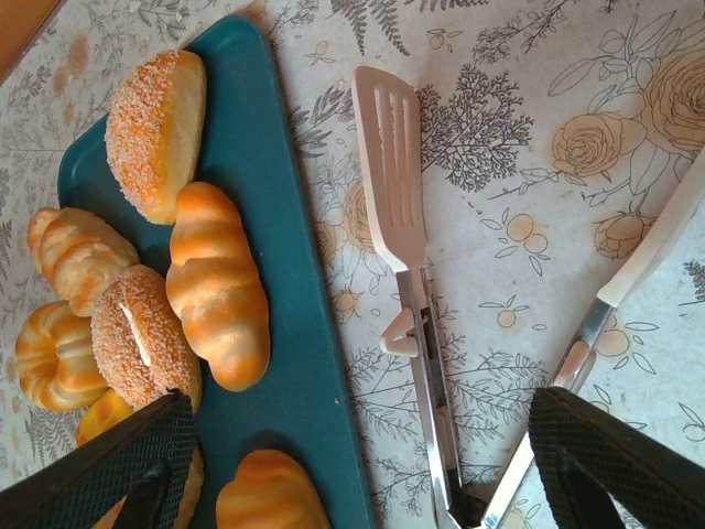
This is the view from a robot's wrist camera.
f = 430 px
Question: How far is the fingertip position from the tray located at (x=297, y=375) (inches)? Roughly is fine. Answer in a sentence.
Answer: I estimate 7 in.

Question: How far is the fingertip position from the long twisted roll located at (x=217, y=284) (inches)? Roughly is fine. Answer in a sentence.
Answer: I estimate 7 in.

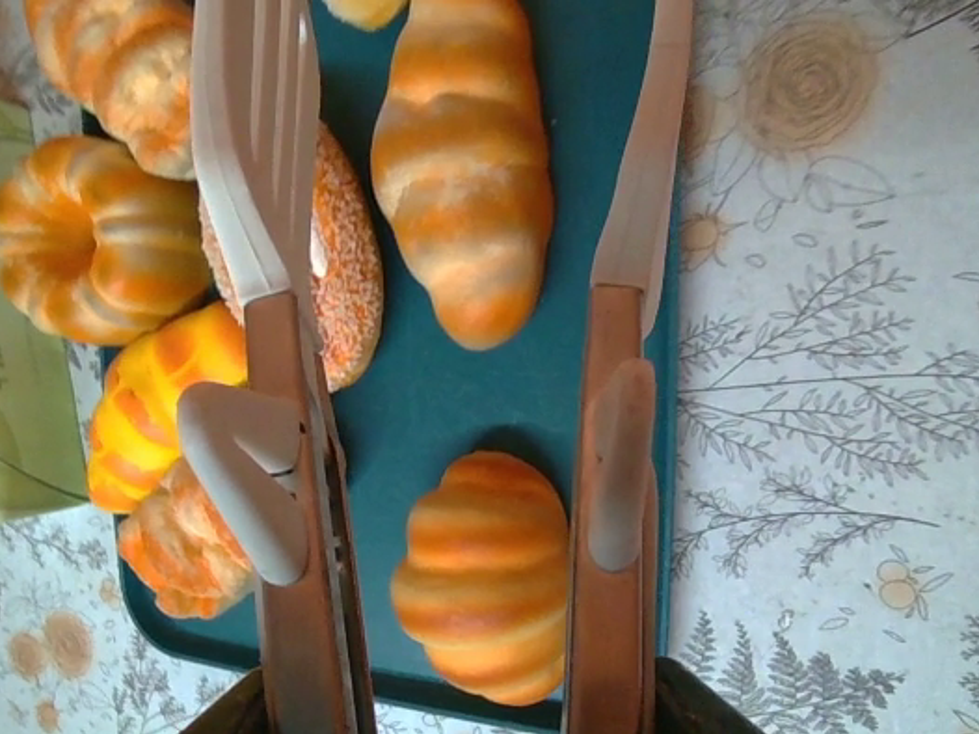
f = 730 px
Question: How far is the fingertip position from the long roll (inches)? Roughly is fine. Answer in a sentence.
Answer: I estimate 7 in.

Question: How far is the fingertip position from the striped round bun (inches)? Roughly is fine. Answer in a sentence.
Answer: I estimate 6 in.

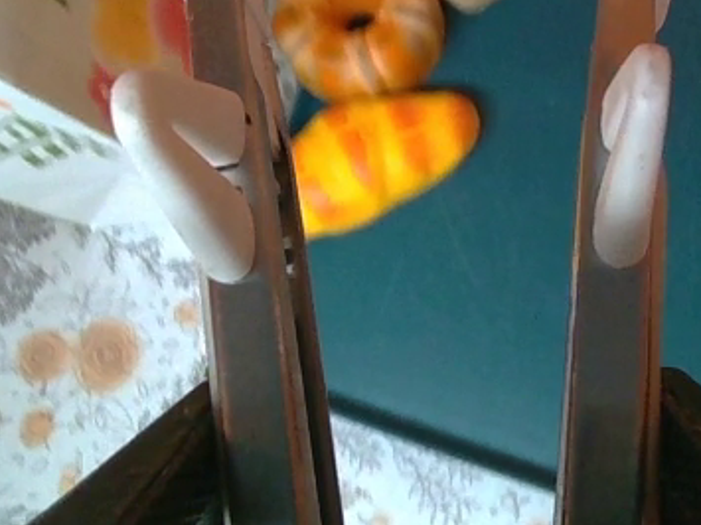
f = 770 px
Question: How far is the fingertip position from the orange roll (inches)? Roughly is fine. Answer in a sentence.
Answer: I estimate 11 in.

